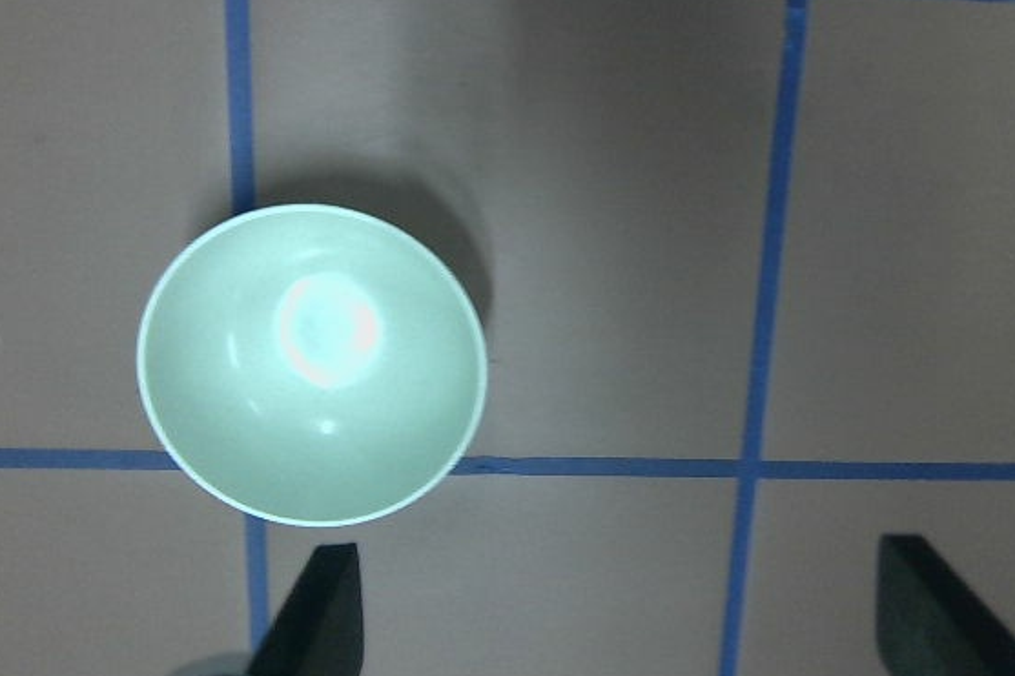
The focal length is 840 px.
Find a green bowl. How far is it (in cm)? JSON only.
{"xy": [314, 350], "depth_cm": 35.9}
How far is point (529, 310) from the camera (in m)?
0.37
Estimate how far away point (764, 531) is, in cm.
39.9
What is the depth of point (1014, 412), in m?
0.40
